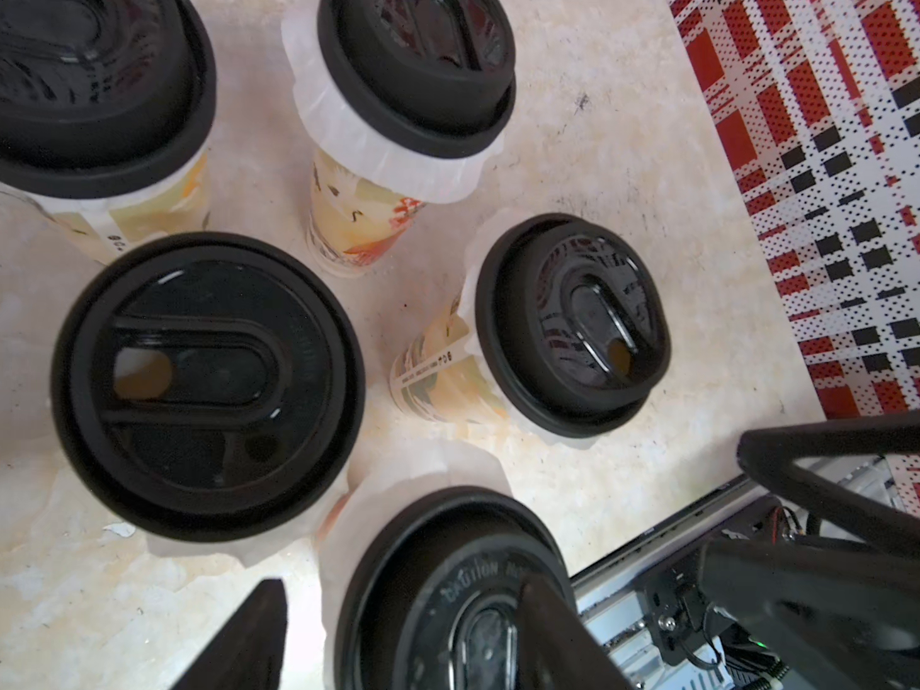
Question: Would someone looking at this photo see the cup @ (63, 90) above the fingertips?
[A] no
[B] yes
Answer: [B]

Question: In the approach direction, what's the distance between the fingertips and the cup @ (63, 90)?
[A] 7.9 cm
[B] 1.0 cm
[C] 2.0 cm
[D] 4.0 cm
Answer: [A]

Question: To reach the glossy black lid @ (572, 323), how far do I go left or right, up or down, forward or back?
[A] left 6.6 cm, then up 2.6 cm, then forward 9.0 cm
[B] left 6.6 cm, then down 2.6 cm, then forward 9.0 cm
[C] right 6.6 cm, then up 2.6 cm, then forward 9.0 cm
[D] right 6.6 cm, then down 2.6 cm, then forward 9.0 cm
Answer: [C]

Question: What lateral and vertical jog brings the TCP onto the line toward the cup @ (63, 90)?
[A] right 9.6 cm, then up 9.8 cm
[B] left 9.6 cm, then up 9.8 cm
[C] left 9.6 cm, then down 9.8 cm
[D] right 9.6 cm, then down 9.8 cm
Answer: [B]

